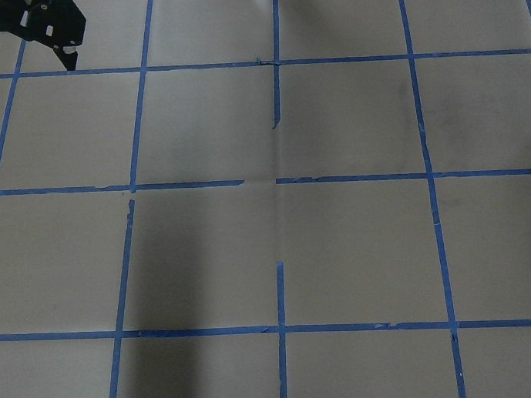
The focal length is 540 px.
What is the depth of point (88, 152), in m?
0.93
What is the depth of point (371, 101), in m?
0.94
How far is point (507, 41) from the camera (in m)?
0.97
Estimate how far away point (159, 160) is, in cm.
90.9
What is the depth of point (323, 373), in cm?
75.5
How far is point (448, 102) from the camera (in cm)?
93.0
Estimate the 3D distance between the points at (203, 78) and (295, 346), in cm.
50.2
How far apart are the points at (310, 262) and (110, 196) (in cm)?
34.8
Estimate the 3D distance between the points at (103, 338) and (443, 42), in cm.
76.7
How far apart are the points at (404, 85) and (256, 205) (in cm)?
34.2
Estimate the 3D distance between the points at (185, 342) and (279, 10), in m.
0.64
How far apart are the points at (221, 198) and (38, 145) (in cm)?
34.5
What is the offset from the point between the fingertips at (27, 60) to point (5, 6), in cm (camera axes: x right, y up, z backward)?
2.3, 2.2, 9.3
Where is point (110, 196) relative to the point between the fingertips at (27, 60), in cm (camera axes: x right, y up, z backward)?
-2.1, -14.0, -35.8
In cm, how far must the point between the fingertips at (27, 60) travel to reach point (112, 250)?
38.8
